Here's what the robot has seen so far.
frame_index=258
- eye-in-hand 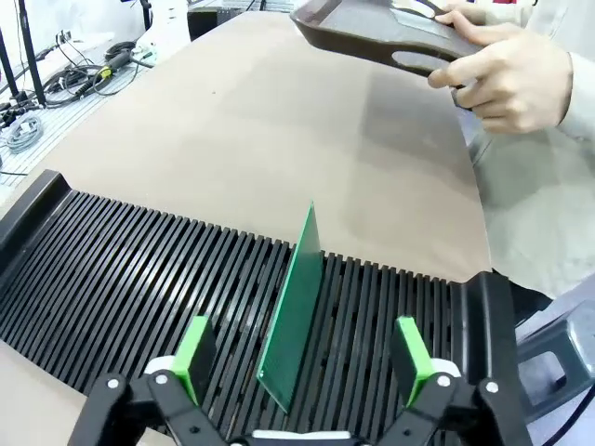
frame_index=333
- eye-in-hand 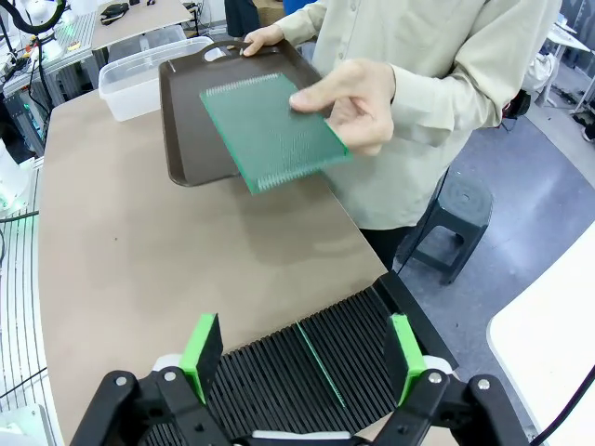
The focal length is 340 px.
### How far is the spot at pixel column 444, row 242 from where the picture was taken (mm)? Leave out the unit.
1608

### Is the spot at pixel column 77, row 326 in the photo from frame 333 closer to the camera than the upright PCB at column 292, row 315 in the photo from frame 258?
No.

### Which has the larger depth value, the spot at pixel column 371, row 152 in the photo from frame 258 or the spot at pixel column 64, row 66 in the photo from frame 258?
spot at pixel column 64, row 66 in the photo from frame 258

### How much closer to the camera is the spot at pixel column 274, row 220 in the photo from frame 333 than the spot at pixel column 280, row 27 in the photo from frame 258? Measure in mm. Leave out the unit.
191

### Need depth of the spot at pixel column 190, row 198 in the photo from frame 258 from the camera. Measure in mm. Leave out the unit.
339

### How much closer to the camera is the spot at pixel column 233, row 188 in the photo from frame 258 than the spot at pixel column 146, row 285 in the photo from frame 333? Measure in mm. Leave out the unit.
148

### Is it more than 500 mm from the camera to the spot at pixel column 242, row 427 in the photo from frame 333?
No.

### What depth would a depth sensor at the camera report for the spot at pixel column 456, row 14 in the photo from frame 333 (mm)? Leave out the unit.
362

